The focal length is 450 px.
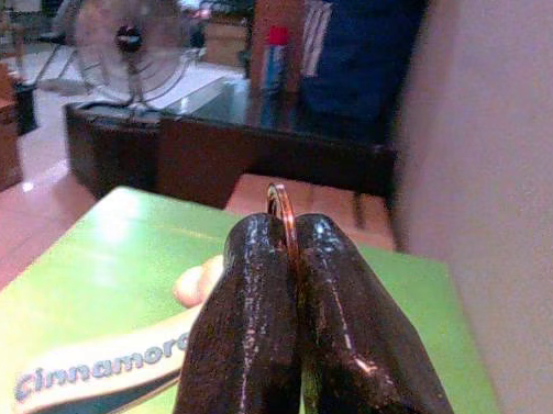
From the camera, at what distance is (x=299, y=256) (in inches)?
3.18

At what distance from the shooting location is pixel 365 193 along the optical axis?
3.095 ft

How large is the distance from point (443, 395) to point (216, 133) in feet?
2.931

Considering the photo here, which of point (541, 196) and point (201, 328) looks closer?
point (201, 328)

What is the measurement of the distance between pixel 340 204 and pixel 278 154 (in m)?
0.169

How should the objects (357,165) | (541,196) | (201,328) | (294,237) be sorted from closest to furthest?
1. (201,328)
2. (294,237)
3. (541,196)
4. (357,165)

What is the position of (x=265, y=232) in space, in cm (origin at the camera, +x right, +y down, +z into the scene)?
(-0.2, 0.5, 8.4)

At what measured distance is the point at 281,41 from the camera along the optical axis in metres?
1.159

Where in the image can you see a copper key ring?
(281, 209)

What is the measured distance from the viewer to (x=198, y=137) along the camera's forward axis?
935 mm

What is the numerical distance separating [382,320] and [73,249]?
47.3 centimetres

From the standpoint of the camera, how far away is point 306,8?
43.77 inches

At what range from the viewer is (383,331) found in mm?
63

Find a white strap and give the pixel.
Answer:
(103, 373)

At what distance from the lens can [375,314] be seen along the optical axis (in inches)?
2.56

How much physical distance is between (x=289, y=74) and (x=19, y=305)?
0.975m

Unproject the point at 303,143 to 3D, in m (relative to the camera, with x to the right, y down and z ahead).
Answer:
(0.056, -0.129, 0.913)

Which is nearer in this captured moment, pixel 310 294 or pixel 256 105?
pixel 310 294

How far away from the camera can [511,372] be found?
38.6 centimetres
